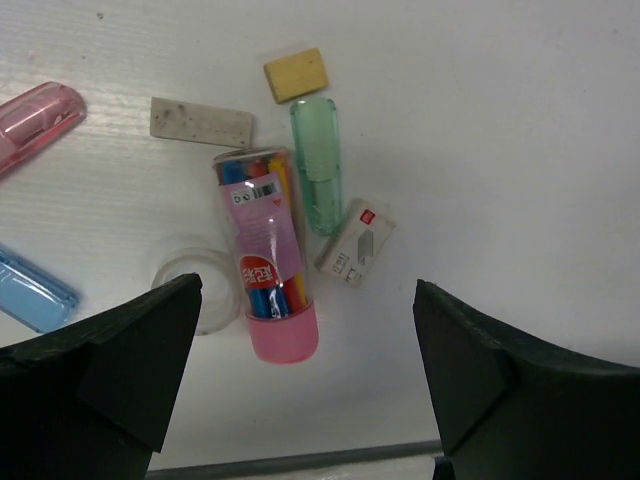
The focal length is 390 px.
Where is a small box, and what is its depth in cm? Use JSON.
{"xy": [347, 257], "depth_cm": 25.4}
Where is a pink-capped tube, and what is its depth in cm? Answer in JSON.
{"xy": [34, 119], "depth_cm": 19.5}
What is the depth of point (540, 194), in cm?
30.5
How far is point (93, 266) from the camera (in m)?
0.227
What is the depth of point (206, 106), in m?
0.219
